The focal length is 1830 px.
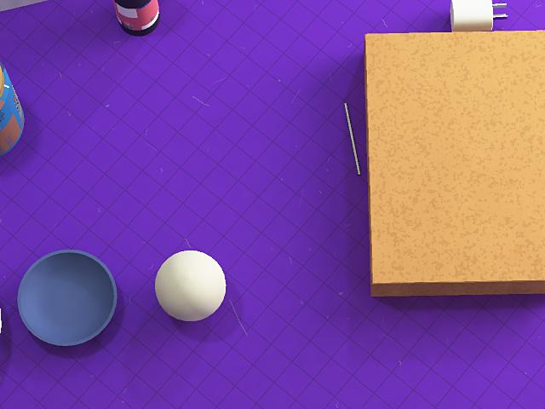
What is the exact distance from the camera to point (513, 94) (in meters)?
1.762

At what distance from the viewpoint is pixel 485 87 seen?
1765 millimetres

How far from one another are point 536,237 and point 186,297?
0.332 m

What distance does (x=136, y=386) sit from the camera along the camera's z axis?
1729mm

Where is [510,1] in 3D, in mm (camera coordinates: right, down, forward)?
(239, -204, 1842)

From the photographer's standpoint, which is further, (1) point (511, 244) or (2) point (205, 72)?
(2) point (205, 72)

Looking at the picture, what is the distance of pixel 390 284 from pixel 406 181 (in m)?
0.101

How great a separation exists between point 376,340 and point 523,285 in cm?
14.7

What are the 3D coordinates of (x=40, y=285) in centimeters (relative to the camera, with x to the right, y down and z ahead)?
(-22.2, 7.7, 175.5)

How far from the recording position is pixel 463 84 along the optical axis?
1.767 meters

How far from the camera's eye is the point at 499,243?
171.6cm

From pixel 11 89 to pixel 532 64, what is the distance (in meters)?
0.501

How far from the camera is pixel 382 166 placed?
174.3 cm

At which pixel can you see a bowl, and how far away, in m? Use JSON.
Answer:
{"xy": [67, 297], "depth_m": 1.753}

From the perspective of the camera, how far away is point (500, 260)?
5.613 feet

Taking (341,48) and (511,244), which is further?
(341,48)

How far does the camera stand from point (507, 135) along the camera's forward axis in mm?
1749
